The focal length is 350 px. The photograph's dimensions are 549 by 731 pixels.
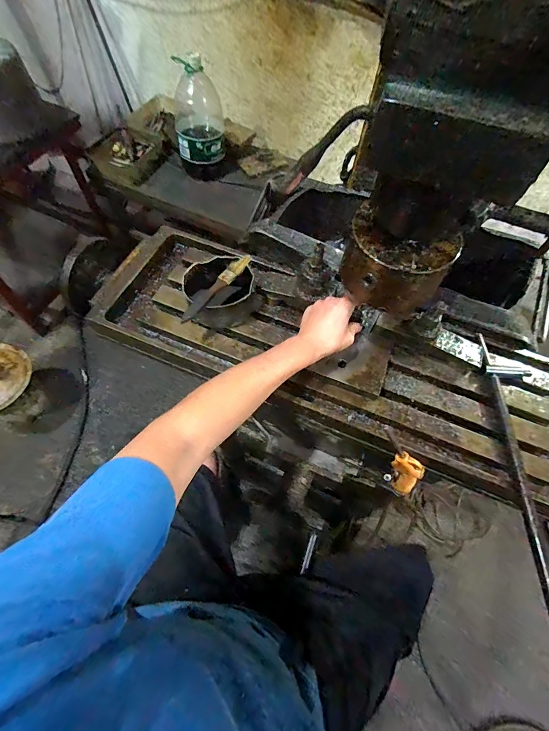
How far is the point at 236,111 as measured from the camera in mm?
1581

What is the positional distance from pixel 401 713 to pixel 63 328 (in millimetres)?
1945

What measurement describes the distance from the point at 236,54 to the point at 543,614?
2330 millimetres

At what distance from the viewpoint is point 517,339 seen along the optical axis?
570mm

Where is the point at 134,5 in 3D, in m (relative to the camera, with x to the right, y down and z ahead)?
(-0.588, -1.516, 1.467)

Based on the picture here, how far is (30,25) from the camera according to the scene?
1.402 metres

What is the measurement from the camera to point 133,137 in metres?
1.372

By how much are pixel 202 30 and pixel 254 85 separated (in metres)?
0.260

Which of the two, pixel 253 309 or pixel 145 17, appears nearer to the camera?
pixel 253 309

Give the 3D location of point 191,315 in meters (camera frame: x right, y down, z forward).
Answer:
(-0.120, -0.073, 0.508)

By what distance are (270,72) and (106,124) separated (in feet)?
3.085

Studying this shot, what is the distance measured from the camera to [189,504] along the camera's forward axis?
649 millimetres

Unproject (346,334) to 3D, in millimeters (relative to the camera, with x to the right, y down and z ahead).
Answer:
(99, -43, 479)

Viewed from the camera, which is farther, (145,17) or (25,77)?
(145,17)

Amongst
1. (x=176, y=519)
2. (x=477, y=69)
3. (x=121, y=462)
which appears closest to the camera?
(x=477, y=69)

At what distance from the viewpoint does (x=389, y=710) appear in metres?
1.104

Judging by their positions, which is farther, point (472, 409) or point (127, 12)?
point (127, 12)

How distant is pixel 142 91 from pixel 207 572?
2148 millimetres

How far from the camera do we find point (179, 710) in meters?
0.222

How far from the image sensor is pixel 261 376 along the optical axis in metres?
0.399

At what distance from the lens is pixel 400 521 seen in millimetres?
1098

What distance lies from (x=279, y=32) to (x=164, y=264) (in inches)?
49.58

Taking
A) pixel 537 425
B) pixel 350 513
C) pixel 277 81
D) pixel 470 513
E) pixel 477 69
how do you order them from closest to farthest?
pixel 477 69 → pixel 537 425 → pixel 350 513 → pixel 470 513 → pixel 277 81
